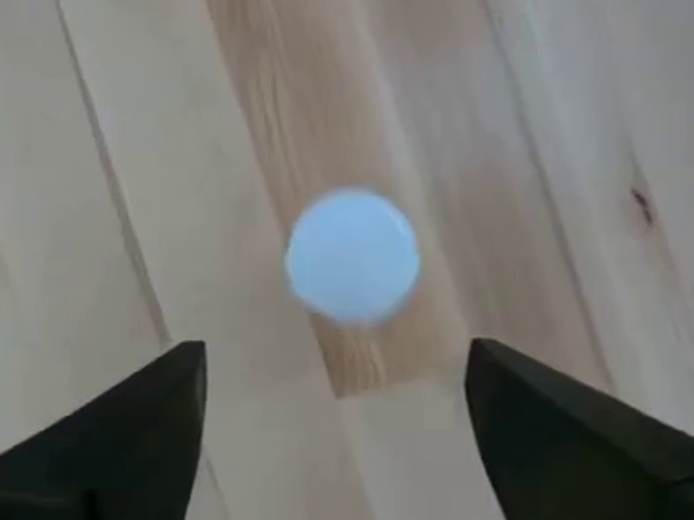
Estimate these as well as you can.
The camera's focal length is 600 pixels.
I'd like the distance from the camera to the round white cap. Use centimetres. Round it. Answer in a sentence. The round white cap sits 12 centimetres from the camera.
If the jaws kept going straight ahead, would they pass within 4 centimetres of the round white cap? yes
